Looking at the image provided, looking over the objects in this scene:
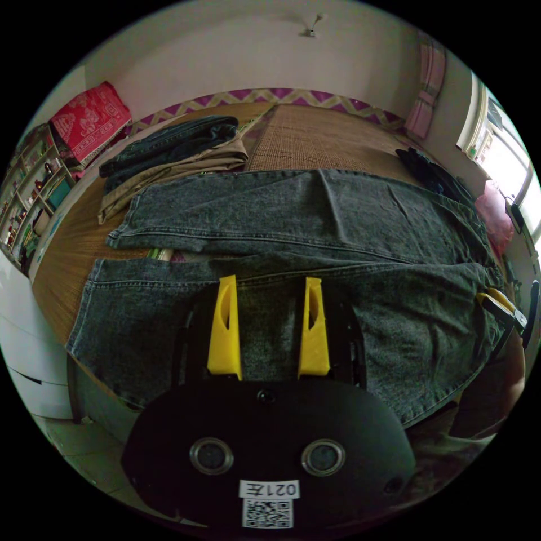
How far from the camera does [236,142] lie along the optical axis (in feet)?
1.178

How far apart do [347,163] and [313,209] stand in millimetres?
315

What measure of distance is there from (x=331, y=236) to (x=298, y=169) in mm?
238

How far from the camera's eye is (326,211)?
28.5 cm

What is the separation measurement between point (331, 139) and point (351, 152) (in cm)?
14.3

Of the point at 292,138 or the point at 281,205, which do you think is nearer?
the point at 281,205

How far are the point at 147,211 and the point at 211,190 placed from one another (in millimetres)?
155

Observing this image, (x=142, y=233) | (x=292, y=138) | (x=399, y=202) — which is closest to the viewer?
(x=142, y=233)

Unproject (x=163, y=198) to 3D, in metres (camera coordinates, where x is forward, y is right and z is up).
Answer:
(0.288, -0.258, 0.181)

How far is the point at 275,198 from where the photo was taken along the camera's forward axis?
0.293 m

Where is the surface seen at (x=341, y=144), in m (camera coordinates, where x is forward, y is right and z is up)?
(0.502, 0.287, 0.560)

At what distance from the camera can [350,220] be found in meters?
0.283

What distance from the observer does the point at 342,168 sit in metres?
0.389

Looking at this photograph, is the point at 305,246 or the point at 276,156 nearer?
the point at 305,246

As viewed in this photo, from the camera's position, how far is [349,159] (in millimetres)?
430

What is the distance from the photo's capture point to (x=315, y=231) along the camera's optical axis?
26.8 centimetres

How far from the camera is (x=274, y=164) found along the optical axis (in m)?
0.372

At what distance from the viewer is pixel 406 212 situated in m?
0.308

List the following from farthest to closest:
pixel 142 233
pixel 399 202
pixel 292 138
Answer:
pixel 292 138 → pixel 399 202 → pixel 142 233

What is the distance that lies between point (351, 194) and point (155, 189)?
478mm

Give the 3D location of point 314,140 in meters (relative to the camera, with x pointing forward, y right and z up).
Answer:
(0.493, 0.164, 0.549)

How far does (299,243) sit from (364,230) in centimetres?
14.3

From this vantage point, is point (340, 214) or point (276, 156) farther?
point (276, 156)
